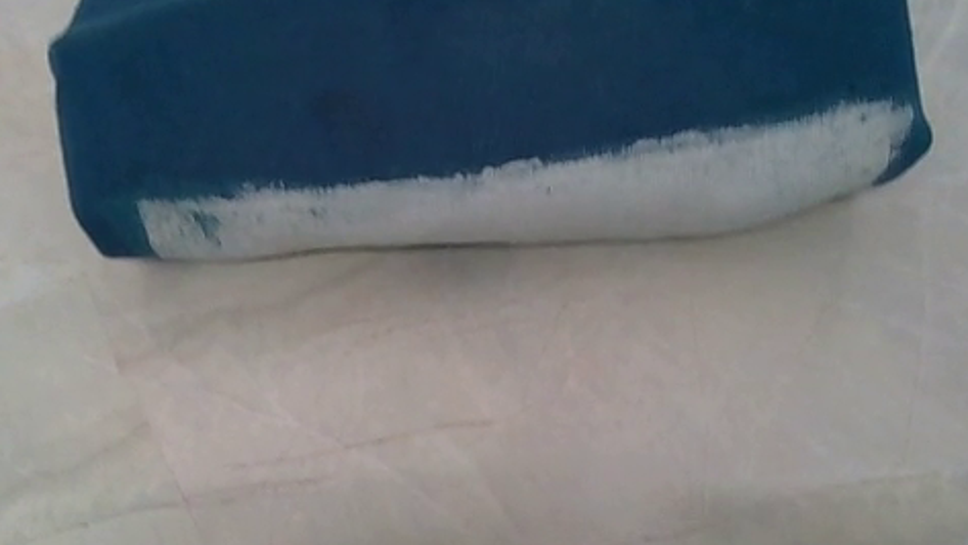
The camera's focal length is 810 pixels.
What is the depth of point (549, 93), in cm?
18.2
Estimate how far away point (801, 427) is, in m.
0.173
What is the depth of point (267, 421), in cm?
18.7
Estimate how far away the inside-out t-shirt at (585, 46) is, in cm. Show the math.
True size ≈ 19.5 cm
Edges: (54, 74), (908, 30)
Apparent size = √((908 − 54)² + (74 − 30)²) = 855 px
Depth = focal length × true size ÷ apparent size = 810 × 19.5 ÷ 855 = 18.5 cm
